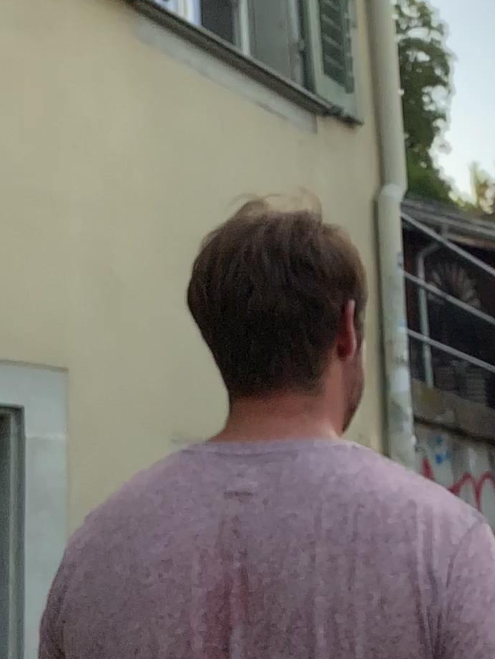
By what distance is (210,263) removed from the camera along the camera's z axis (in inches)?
46.6

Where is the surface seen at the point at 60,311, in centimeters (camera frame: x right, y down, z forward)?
(-53, -5, 335)

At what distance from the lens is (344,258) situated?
1242 millimetres

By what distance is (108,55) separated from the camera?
368cm

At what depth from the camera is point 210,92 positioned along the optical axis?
419 cm

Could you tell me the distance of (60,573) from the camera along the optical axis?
1.16 m

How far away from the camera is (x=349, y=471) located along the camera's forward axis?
3.57 ft

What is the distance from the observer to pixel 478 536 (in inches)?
43.0

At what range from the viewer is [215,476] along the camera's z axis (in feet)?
3.63

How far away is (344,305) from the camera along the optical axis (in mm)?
1231

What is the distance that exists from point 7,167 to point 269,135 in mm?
1576

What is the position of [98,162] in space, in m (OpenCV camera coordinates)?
(-0.46, -0.51, 3.58)

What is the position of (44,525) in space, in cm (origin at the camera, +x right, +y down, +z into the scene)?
(-54, 52, 311)
